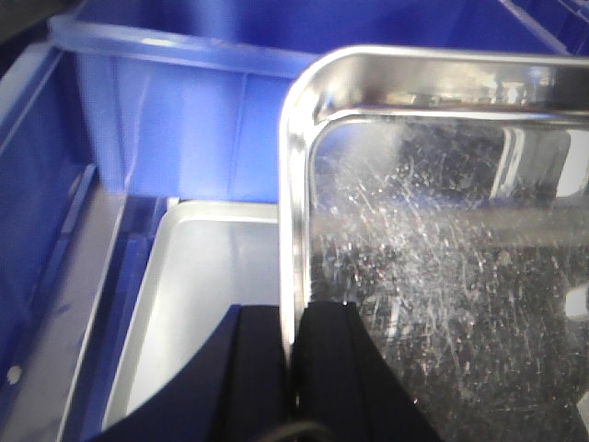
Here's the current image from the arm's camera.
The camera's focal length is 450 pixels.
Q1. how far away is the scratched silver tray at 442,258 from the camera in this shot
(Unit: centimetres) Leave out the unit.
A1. 17.4

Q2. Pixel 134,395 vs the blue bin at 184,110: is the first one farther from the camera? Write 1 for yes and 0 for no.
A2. 0

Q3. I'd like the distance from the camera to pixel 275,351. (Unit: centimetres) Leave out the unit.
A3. 9.6

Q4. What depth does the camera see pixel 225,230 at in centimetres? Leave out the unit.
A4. 42.8

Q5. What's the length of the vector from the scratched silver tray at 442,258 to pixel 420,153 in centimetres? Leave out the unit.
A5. 4.2

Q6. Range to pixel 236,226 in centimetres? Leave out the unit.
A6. 43.0

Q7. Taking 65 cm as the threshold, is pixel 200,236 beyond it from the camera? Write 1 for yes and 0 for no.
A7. 0

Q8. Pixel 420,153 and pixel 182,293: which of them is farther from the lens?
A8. pixel 182,293

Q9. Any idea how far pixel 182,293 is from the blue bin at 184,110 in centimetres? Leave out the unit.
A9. 15.0

